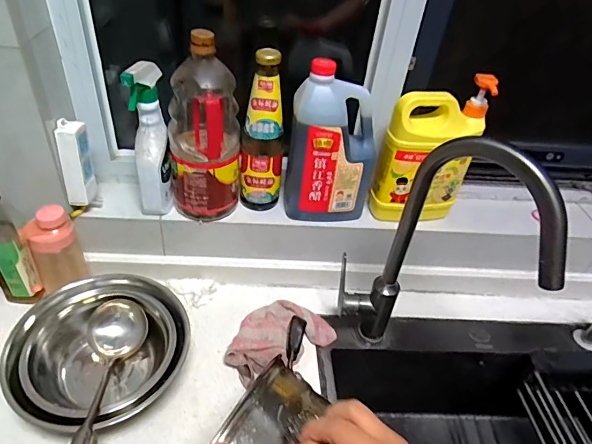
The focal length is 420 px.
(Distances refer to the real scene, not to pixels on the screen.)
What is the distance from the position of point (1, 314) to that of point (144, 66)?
0.475 m

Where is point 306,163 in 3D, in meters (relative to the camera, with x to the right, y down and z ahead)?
(0.015, -0.092, 0.665)

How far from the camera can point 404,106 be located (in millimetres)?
646

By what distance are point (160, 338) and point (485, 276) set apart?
593mm

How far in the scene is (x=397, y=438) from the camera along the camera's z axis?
1.116 ft

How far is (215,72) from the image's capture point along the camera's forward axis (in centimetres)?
58.9

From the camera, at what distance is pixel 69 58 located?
0.628 meters

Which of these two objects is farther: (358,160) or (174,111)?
(358,160)

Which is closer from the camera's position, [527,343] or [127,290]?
[127,290]

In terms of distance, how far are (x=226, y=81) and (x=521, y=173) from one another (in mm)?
394

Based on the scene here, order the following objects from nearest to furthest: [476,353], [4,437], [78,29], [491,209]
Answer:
1. [4,437]
2. [78,29]
3. [476,353]
4. [491,209]

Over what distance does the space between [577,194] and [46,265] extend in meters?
0.952

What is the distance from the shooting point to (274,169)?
28.16 inches

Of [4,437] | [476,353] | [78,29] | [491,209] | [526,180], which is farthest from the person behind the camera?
[491,209]

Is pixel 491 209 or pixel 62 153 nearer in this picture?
pixel 62 153

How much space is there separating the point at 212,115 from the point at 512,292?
632 mm

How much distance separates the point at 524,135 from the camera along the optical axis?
836mm

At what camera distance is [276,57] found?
60.7 centimetres

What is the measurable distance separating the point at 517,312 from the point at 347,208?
15.13 inches

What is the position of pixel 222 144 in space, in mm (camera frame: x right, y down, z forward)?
(-114, -119, 639)

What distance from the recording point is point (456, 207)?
83.8cm

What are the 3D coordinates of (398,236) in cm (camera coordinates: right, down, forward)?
(14.2, 2.1, 60.8)

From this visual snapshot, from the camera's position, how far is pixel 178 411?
1.935 ft
